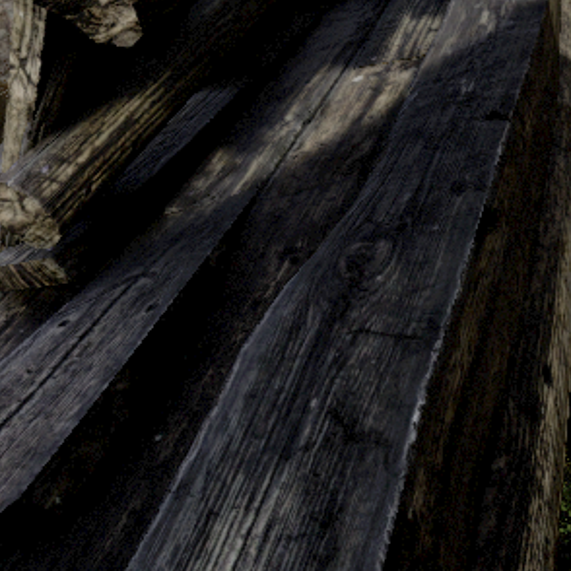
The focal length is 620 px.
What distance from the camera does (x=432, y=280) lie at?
1.26 meters

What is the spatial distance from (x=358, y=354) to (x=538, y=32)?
4.57ft

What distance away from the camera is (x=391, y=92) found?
228 centimetres

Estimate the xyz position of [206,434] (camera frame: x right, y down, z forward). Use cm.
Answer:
(-14, 25, 118)

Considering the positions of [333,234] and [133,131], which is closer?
[333,234]

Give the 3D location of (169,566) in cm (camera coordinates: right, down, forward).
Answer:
(-17, 40, 103)

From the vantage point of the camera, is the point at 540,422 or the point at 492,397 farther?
the point at 540,422

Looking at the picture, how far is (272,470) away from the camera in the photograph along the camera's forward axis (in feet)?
3.57

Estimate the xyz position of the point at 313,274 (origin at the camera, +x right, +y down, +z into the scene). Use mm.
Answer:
(64, -35, 1401)

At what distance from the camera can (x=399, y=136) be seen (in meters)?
1.74

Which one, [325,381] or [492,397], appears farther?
[492,397]

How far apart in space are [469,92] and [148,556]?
4.74 feet

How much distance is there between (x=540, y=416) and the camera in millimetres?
1567

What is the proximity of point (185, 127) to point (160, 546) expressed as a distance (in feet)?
6.09

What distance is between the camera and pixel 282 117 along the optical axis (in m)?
2.48

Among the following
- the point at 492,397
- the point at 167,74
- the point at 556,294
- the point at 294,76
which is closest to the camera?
the point at 492,397

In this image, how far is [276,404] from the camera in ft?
3.87

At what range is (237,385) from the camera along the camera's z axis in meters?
1.24

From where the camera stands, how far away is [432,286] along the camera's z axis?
1.25m

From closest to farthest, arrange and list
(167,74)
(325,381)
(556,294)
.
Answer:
(325,381)
(556,294)
(167,74)

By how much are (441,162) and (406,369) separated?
25.4 inches

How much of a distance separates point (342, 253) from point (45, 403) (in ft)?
2.29

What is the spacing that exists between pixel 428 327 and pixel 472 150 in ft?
1.92
